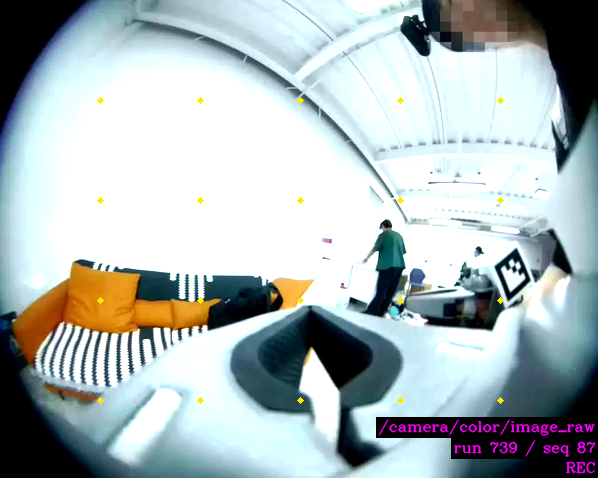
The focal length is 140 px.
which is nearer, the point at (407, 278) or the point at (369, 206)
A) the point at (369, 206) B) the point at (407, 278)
A
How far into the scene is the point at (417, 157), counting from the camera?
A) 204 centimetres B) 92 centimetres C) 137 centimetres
A
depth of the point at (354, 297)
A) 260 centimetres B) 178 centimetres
A
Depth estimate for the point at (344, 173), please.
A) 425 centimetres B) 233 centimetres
B
